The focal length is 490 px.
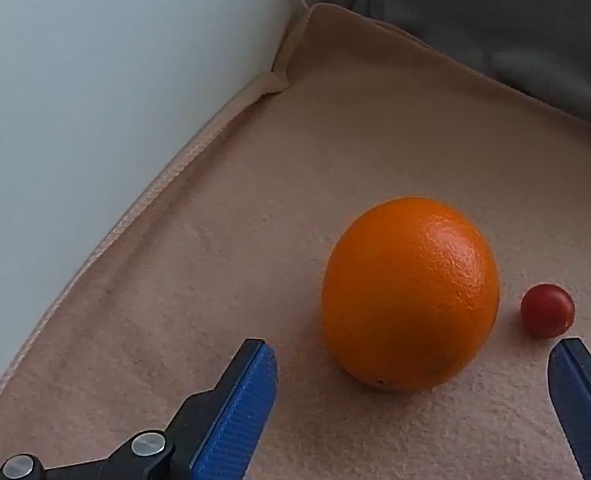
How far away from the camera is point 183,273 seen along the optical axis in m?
0.196

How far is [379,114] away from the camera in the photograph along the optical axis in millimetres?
298

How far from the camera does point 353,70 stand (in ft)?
1.048

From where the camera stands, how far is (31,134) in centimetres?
13.0

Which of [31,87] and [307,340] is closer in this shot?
[31,87]

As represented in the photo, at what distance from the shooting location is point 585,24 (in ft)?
0.906

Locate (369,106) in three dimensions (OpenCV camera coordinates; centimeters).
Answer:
(4.6, -8.6, 30.2)

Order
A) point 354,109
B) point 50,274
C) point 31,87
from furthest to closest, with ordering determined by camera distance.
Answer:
point 354,109
point 50,274
point 31,87

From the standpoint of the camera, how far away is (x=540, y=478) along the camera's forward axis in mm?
143

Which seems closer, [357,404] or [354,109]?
[357,404]

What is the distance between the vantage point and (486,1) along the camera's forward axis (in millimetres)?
305

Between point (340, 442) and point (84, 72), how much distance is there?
14.8 centimetres

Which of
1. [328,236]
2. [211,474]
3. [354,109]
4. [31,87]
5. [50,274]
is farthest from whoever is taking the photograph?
[354,109]

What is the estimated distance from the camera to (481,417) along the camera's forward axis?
0.162 metres

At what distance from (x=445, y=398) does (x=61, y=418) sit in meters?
0.139

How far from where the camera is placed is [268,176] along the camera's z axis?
245 mm

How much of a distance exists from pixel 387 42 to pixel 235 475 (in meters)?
0.300

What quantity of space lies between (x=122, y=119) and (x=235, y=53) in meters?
0.096

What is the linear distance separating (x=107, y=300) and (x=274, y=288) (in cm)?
6.8

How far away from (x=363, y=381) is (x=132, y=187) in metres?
0.126

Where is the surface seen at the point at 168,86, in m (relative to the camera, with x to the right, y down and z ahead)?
(-0.058, -0.065, 0.200)

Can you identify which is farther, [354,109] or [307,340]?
[354,109]

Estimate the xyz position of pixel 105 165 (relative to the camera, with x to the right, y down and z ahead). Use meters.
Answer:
(-0.075, -0.028, 0.178)
